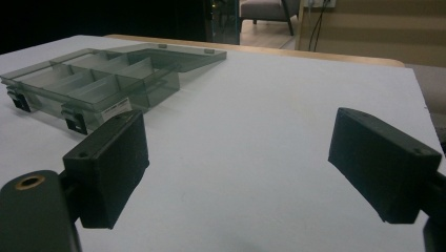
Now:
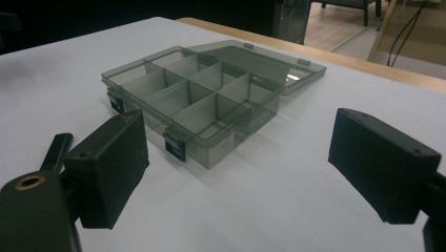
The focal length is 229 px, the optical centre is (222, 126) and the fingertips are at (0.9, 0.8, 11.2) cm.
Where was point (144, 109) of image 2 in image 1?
[44, 96]
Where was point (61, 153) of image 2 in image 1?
out of view
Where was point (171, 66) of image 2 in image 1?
[78, 62]
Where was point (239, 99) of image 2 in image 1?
[139, 76]
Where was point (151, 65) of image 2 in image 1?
[58, 64]
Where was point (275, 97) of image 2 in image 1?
[171, 72]
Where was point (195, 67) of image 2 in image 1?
[105, 64]
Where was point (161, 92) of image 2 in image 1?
[62, 81]
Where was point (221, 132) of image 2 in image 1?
[112, 98]
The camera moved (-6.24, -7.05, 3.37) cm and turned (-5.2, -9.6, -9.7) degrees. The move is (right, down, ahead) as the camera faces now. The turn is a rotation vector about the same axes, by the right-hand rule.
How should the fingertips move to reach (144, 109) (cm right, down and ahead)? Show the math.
Same point in image 1: (44, 96)
Lens distortion: small
With the camera's turn undone = (44, 96) rotated by (5.2, 9.6, 9.7) degrees = (104, 55)
Parallax in y = 55 − 109 = -54 px
Pixels from centre = 55 − 126 = -71 px
Depth = (focal length × move down − pixels from centre × move ahead) / parallax = (229 × (-7.05) − (-71) × 3.37) / (-54) = (-1614.45 − (-239.27)) / (-54) = -1375.18 / (-54) = 25.5 cm
Right of the camera = (x − centre x) × depth / focal length = (144 − 222) × 25.5 / 229 = -8.7 cm
Down from the camera = (y − centre y) × depth / focal length = (109 − 126) × 25.5 / 229 = -1.9 cm
From the fingertips = (right, down, depth) − fingertips = (-8.7, -1.9, 25.5) − (0.9, 0.8, 11.2) = (-9.6, -2.7, 14.3) cm
Between the fingers? no
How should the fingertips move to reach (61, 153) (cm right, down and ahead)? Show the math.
Same point in image 1: out of view, so can't triangulate
Depth by eye ≈ 23.2 cm
Right of the camera ≈ -16.5 cm
Down from the camera ≈ 2.8 cm
From the fingertips = (right, down, depth) − fingertips = (-16.5, 2.8, 23.2) − (0.9, 0.8, 11.2) = (-17.4, 2.0, 12.0) cm
Between the fingers? no
